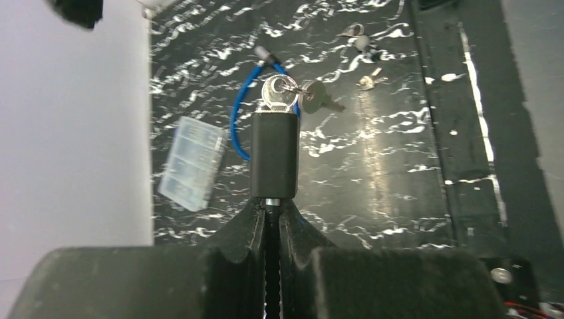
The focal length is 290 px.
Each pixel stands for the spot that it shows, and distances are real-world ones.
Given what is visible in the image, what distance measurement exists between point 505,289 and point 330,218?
0.27 m

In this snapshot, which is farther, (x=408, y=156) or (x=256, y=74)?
(x=256, y=74)

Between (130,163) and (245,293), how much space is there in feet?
2.73

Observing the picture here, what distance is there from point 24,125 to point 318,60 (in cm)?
62.6

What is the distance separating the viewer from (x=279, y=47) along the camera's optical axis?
2.067 feet

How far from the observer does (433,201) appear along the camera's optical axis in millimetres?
448

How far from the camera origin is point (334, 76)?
55.5 centimetres

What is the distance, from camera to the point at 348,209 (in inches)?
20.28

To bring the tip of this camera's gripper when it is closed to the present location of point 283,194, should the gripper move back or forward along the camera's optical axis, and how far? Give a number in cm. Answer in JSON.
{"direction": "back", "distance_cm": 4.9}

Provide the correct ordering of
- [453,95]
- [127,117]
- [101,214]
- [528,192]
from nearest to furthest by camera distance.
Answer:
1. [528,192]
2. [453,95]
3. [101,214]
4. [127,117]

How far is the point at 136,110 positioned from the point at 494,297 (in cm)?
92.1

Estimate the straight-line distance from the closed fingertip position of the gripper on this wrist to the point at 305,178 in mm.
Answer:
419

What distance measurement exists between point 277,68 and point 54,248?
0.61 m

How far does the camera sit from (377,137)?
50.2 cm

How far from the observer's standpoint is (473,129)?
43.2cm

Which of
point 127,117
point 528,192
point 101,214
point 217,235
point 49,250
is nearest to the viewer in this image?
point 217,235

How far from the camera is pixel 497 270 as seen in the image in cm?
39.8

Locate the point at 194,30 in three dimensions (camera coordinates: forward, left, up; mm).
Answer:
(780, 224, 361)

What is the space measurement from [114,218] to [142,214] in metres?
0.08

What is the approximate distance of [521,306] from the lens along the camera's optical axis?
0.38 m

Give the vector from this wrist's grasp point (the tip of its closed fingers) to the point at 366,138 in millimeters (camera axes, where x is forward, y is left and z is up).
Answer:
(363, -163, 60)

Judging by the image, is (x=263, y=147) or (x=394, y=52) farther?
(x=394, y=52)

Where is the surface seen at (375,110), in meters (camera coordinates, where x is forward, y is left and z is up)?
(0.509, -0.175, 0.092)

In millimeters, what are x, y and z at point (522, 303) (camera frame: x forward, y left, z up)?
(381, -329, -189)

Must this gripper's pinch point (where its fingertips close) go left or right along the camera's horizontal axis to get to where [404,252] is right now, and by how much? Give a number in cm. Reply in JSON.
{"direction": "right", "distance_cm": 1.7}

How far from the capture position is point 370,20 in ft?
1.75

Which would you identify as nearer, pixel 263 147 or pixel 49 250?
pixel 263 147
